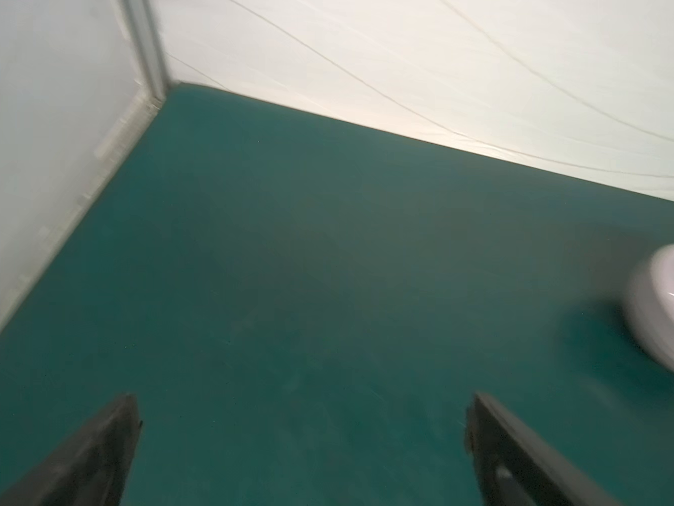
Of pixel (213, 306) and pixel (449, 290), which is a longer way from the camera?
Pixel (449, 290).
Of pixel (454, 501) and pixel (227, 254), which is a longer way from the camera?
Pixel (227, 254).
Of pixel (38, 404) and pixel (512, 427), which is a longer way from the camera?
Pixel (38, 404).
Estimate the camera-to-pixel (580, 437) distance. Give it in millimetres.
295 millimeters.
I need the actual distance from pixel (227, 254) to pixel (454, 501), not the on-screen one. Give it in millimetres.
256 millimeters.
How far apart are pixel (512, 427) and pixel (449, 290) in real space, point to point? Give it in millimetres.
265 millimeters.
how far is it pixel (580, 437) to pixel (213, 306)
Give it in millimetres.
313 millimeters.
